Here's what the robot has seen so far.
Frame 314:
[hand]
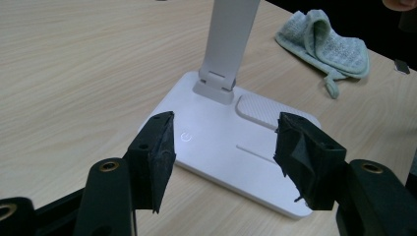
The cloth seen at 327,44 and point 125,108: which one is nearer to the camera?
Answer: point 125,108
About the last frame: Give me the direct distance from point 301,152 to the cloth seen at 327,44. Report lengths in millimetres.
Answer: 344 millimetres
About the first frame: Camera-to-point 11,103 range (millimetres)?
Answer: 217 millimetres
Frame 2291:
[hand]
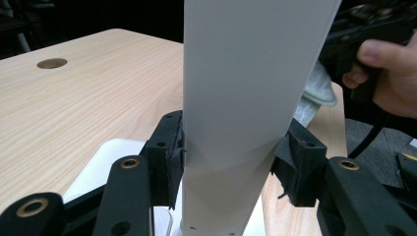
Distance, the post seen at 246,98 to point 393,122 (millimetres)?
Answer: 1435 millimetres
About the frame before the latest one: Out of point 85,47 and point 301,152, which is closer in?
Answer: point 301,152
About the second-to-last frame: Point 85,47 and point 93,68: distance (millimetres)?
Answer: 51 millimetres
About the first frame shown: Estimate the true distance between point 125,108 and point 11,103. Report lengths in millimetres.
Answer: 112 millimetres
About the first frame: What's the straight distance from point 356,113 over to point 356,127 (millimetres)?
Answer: 30 millimetres
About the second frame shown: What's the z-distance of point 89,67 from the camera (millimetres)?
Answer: 404 millimetres
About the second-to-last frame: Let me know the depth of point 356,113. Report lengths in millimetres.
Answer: 289 millimetres
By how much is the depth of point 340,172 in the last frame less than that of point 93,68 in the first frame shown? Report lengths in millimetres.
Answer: 208 millimetres
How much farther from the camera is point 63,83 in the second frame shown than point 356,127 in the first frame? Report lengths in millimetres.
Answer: 83 millimetres
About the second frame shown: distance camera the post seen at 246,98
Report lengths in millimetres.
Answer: 75 millimetres
